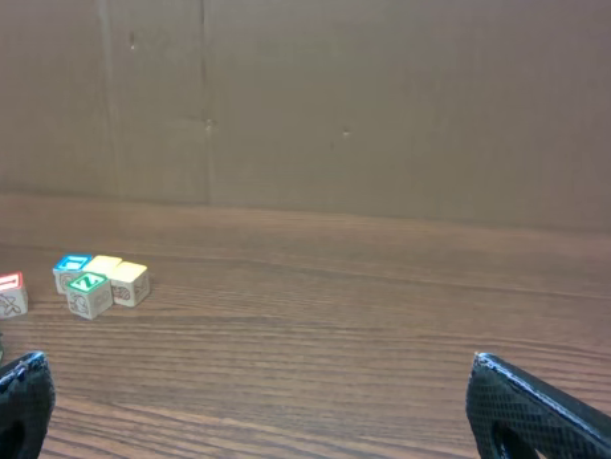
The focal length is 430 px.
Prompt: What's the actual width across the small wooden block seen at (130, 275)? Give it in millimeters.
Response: Approximately 36 mm.

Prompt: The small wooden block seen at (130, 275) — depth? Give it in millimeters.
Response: Roughly 418 mm from the viewpoint.

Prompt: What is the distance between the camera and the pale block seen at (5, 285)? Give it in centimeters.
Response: About 40.0 cm from the camera.

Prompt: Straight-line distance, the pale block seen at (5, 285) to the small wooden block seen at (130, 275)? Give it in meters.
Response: roughly 0.114 m

